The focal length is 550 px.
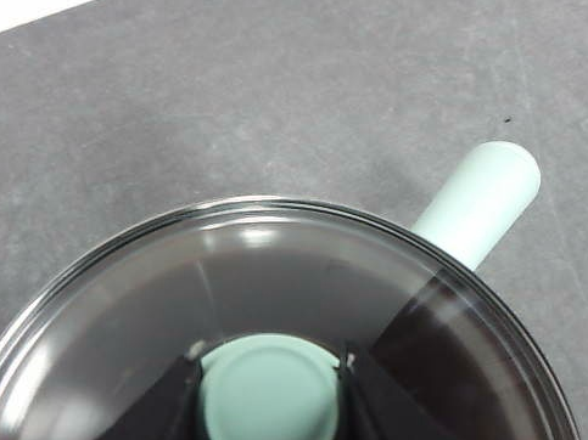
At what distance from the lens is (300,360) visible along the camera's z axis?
110 mm

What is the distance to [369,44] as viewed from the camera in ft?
1.472

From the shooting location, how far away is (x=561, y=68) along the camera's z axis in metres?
0.442

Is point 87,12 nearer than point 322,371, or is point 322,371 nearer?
point 322,371

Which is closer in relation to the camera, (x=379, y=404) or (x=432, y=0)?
(x=379, y=404)

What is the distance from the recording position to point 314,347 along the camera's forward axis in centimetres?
11.5

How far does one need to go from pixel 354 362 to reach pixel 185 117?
0.317 meters

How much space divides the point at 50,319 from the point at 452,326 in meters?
0.121

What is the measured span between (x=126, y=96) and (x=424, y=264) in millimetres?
298

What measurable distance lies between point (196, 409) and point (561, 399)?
0.107 metres

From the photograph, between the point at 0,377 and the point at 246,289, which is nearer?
the point at 0,377

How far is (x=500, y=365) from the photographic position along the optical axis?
165mm

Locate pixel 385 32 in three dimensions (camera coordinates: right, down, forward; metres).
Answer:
(0.074, -0.153, 0.458)

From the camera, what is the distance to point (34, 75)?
410 millimetres

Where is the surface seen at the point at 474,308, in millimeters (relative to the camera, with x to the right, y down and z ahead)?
(55, 27, 173)

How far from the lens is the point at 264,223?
0.598 ft

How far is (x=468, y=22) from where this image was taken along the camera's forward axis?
47.0 cm
